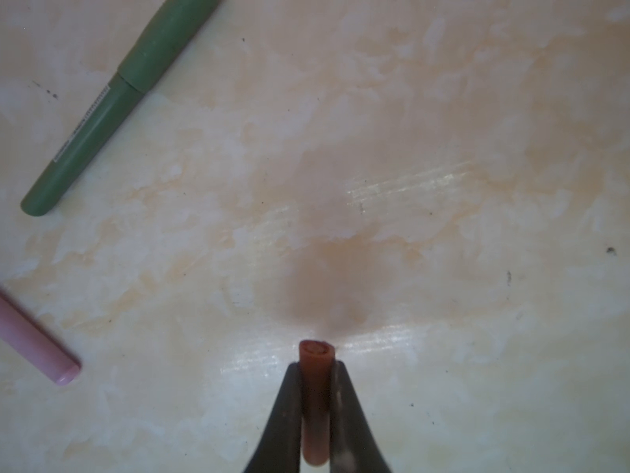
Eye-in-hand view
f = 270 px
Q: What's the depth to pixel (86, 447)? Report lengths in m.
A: 0.153 meters
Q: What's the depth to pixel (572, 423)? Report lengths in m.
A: 0.133 meters
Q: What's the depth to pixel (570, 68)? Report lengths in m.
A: 0.112 meters
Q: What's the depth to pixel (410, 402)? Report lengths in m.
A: 0.137 meters
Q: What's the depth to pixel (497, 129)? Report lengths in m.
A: 0.117 meters
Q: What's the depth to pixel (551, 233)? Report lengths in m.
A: 0.122 meters
